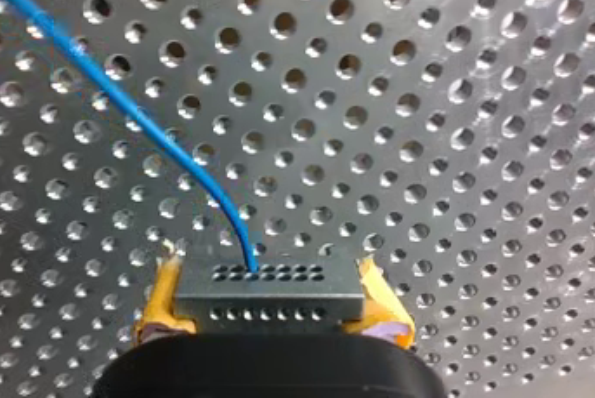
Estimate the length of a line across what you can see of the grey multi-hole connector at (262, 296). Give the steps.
Physical span ≈ 4.0 cm
Edges: (176, 296), (363, 296)
Span in pixels = 363 − 176 = 187 px
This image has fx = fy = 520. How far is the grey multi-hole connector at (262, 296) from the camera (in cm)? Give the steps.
Distance = focal length × physical span / span in pixels = 520 × 4.0 / 187 = 11.1 cm
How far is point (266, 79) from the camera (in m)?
0.19
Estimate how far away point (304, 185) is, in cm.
21.5
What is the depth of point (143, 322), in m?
0.11
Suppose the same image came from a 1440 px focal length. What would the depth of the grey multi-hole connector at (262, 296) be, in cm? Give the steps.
Distance = focal length × physical span / span in pixels = 1440 × 4.0 / 187 = 30.8 cm
